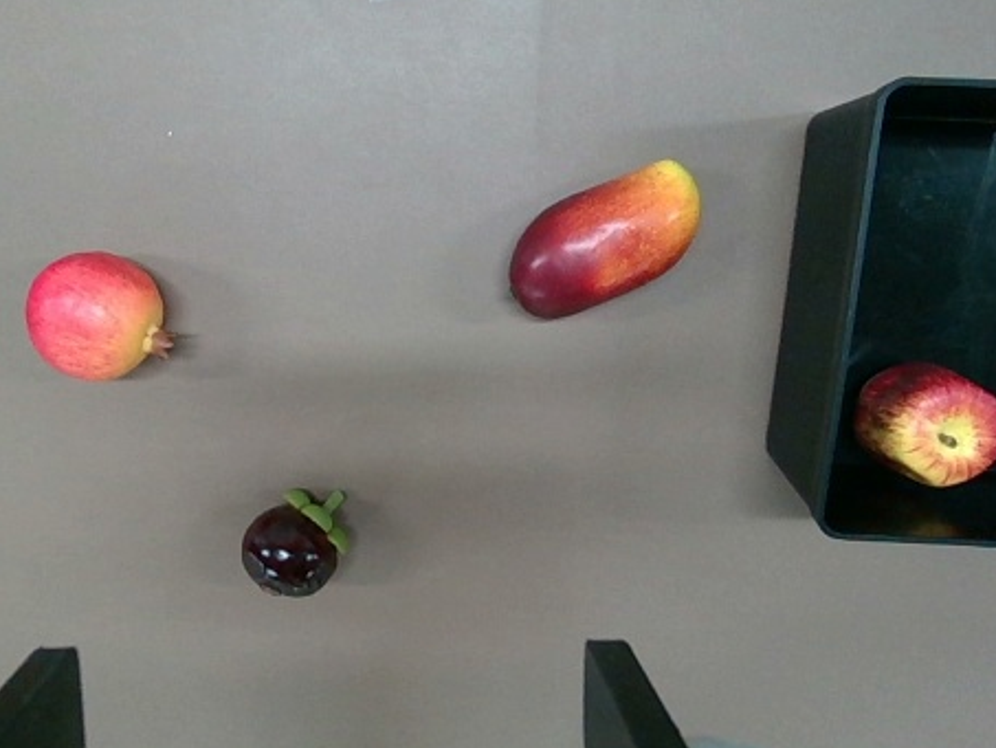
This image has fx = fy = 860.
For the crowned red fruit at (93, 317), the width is 78 mm.
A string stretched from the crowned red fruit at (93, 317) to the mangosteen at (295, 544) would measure 179 mm.
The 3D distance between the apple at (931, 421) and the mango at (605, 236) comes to 215 mm.
